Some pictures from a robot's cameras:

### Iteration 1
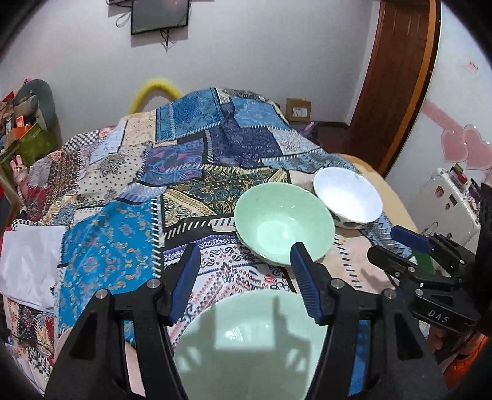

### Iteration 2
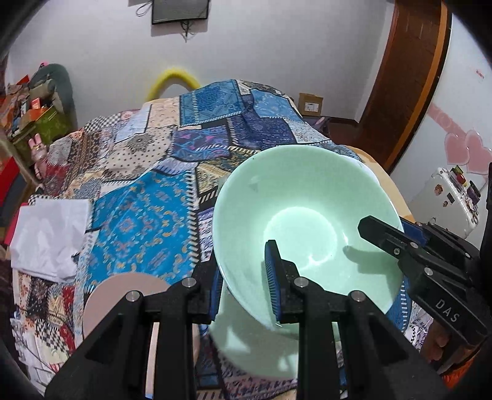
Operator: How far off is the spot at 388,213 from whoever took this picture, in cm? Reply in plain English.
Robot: 12.8 cm.
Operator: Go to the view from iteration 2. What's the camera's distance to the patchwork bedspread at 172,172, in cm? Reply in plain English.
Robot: The depth is 39.1 cm.
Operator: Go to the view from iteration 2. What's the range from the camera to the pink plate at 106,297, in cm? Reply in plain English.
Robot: Approximately 16.7 cm.
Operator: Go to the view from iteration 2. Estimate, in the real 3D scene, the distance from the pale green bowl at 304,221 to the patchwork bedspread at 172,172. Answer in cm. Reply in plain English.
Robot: ~32.3 cm
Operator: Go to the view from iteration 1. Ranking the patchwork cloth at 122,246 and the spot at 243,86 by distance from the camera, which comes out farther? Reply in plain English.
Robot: The spot at 243,86 is deeper.
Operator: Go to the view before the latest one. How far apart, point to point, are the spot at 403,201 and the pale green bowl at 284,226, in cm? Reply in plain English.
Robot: It's about 128.8 cm.
